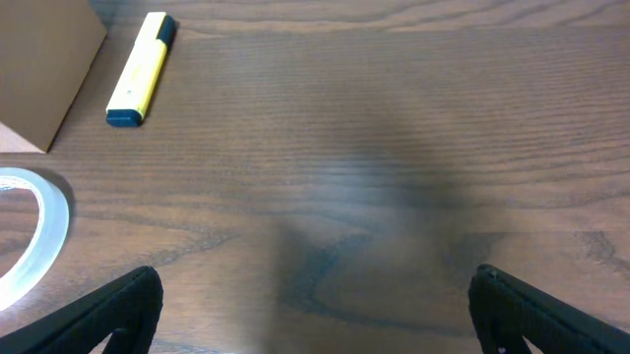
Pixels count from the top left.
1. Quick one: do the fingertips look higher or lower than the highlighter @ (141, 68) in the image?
lower
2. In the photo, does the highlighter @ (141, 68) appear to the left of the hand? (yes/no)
yes
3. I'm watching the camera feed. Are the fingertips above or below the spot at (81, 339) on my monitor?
above
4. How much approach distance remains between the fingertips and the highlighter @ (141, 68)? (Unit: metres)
0.186 m
